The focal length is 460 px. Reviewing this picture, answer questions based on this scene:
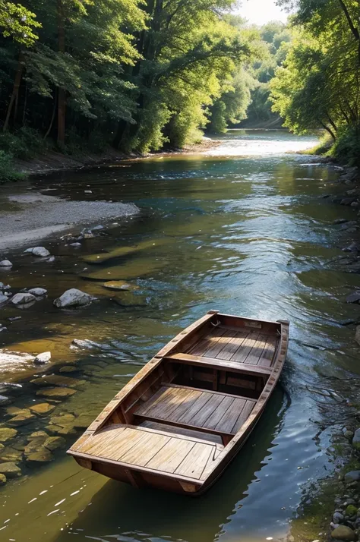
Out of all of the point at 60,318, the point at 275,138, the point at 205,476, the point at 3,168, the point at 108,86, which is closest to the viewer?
the point at 205,476

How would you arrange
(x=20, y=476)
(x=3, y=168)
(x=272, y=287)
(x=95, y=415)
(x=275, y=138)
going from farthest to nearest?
(x=275, y=138), (x=3, y=168), (x=272, y=287), (x=95, y=415), (x=20, y=476)

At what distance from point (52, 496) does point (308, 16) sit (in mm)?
22495

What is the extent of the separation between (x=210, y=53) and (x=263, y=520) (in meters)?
33.8

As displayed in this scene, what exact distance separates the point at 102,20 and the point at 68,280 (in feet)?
67.0

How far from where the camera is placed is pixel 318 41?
27.5 metres

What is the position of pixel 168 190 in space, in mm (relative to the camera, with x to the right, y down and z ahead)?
(-525, -3571, 20672)

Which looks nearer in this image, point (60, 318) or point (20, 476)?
point (20, 476)

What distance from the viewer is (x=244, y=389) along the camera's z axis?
543cm

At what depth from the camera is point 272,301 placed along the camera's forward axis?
8.59 metres

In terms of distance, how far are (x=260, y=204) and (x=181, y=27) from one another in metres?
23.6

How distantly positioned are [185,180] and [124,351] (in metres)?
18.2

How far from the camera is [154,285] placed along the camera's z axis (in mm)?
9242

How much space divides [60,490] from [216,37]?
116 ft

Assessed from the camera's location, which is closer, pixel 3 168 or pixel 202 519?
pixel 202 519

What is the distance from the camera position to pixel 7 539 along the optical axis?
3.43 metres

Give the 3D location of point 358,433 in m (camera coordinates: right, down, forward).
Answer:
(1.71, 1.55, 4.44)

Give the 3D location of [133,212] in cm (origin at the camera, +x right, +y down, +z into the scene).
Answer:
(-163, -206, 1622)

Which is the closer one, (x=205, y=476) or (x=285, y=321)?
(x=205, y=476)

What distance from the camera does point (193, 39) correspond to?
116ft

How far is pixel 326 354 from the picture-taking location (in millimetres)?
6469

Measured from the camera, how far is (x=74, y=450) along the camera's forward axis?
3641 millimetres

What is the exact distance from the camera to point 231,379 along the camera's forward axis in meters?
5.47
